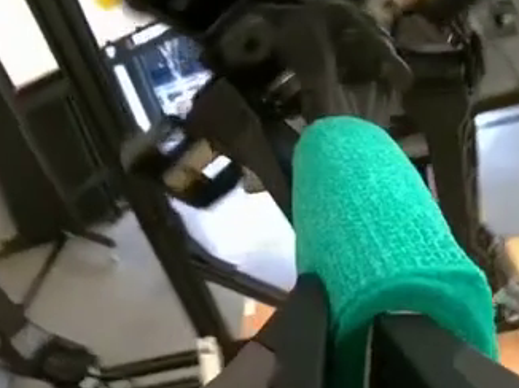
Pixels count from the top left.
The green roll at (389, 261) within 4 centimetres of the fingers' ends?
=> yes
